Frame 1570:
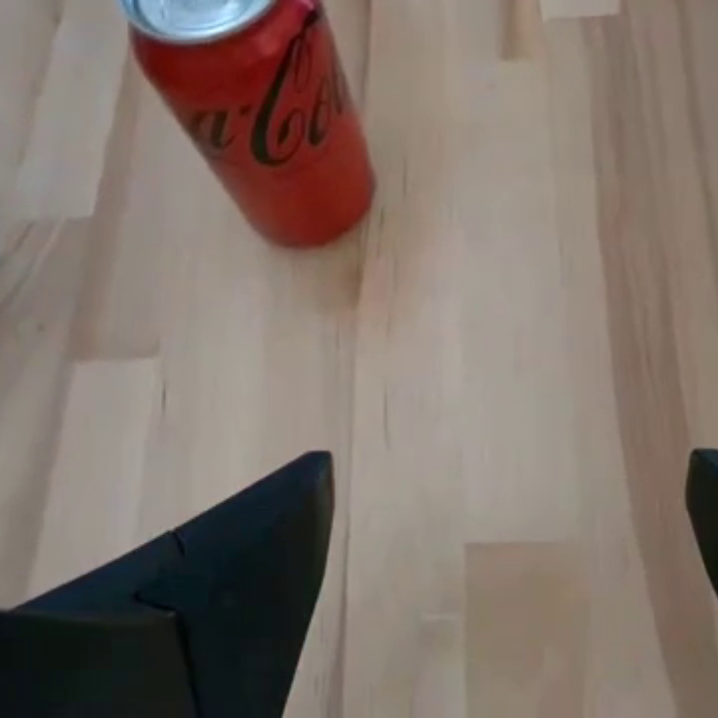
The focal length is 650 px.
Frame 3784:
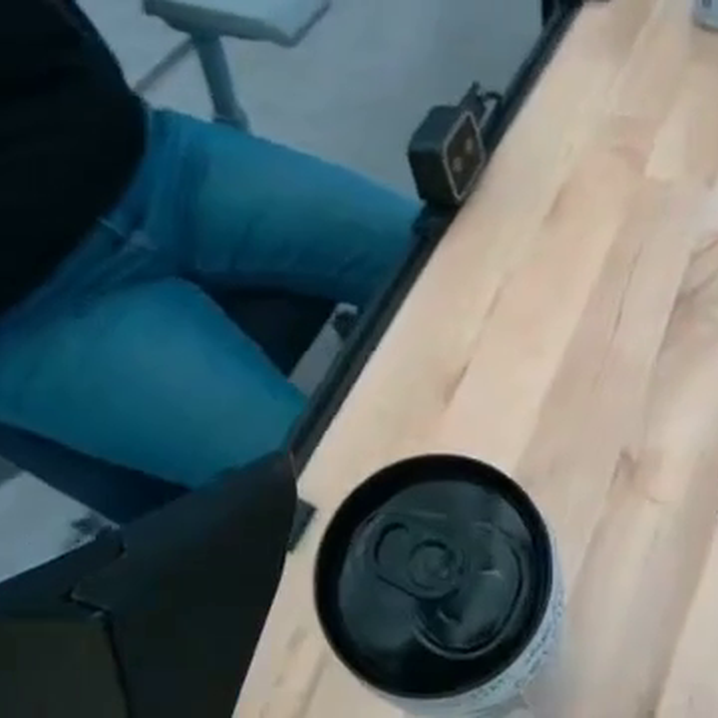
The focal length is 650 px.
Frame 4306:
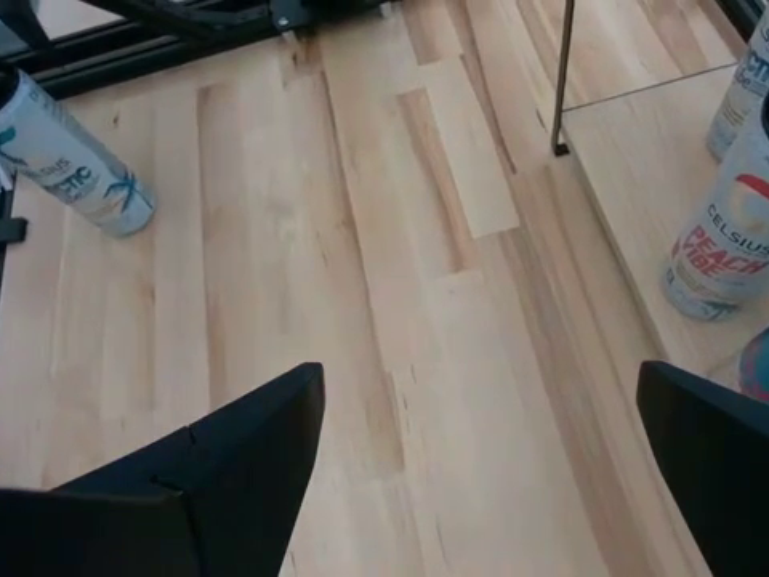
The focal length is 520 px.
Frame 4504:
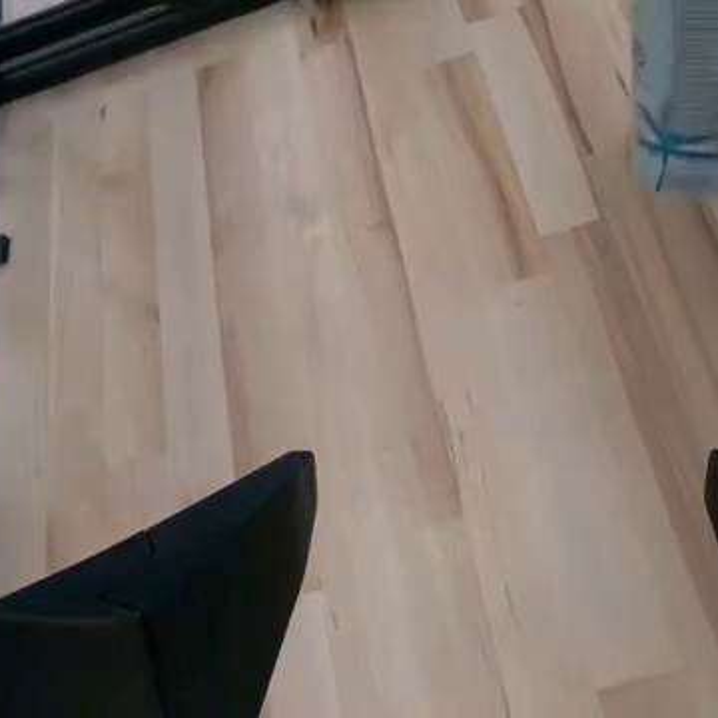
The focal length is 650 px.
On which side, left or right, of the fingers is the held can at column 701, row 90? Right.
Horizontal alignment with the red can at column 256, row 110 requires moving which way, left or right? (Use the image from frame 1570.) Left.
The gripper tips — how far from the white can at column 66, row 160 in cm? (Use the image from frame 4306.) About 43 cm.
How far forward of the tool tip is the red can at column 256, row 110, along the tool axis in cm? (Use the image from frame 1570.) About 14 cm.
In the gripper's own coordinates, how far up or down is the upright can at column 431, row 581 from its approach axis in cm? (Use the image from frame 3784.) 4 cm down.
